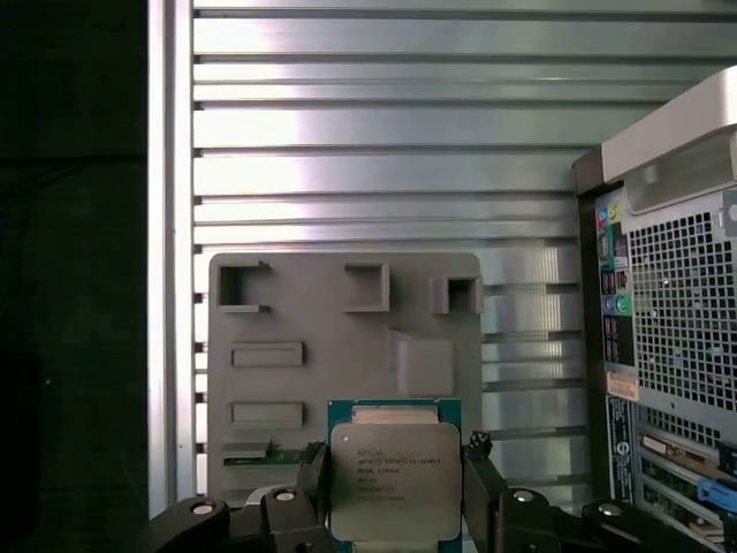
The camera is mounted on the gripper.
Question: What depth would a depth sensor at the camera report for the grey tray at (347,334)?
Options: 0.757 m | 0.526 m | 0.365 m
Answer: 0.365 m

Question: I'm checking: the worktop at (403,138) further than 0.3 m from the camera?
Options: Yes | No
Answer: Yes

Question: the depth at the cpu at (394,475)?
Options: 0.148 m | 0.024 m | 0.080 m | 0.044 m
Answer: 0.148 m

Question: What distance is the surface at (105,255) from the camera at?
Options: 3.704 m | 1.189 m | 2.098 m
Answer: 1.189 m

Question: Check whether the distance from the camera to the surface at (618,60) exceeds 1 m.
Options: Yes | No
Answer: No

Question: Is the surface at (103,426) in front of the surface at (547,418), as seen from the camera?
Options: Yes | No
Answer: No

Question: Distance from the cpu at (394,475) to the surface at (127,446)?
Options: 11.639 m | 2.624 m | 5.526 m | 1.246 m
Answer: 1.246 m

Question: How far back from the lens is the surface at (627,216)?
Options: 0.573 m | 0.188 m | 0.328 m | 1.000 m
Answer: 0.328 m

